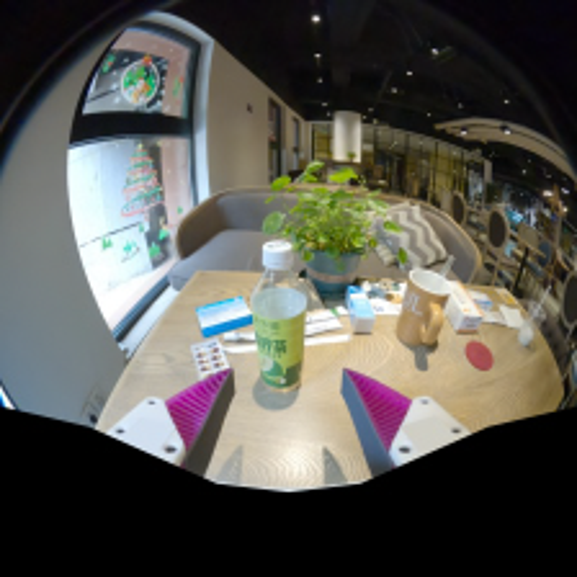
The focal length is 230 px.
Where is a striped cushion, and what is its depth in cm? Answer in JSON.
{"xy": [421, 243], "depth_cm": 114.6}
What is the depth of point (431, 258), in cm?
114.5
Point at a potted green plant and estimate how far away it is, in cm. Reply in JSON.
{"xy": [331, 230], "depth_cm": 42.7}
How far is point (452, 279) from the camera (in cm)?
105.4
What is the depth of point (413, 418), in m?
0.077
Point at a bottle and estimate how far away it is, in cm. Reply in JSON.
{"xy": [279, 302], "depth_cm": 23.1}
